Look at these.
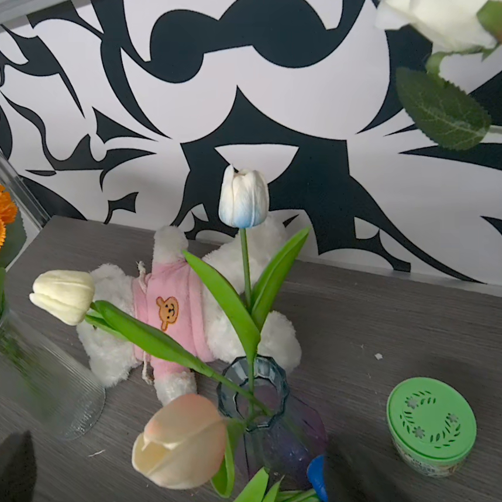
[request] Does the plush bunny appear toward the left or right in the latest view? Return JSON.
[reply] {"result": "left"}
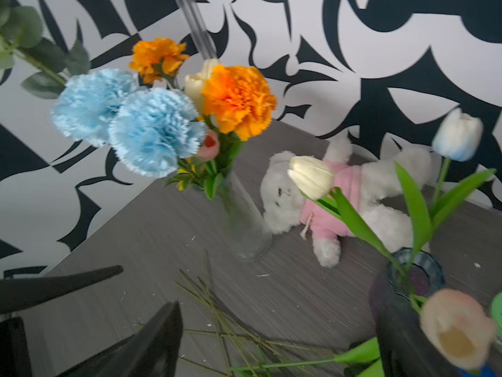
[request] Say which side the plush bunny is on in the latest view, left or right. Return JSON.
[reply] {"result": "right"}
